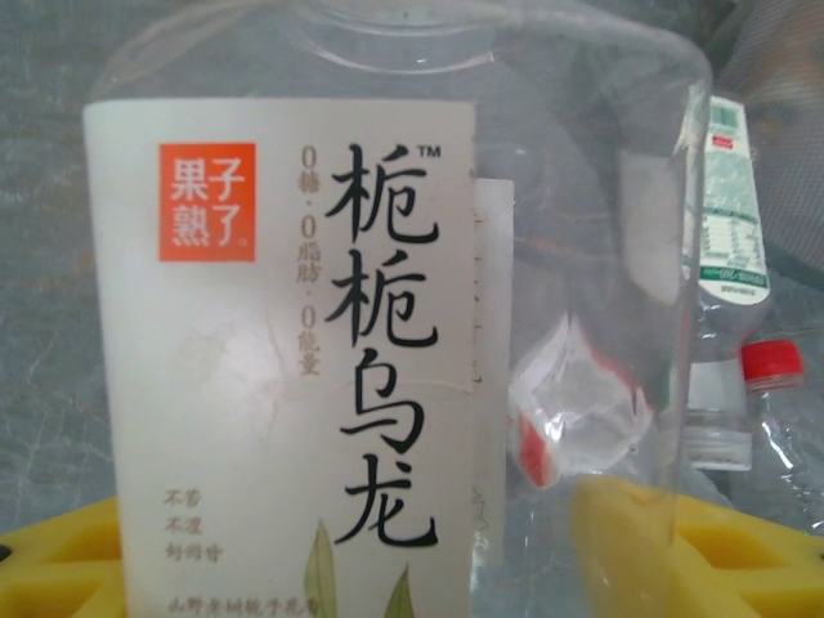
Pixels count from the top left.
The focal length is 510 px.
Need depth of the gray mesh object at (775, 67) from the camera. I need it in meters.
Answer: 0.274m.
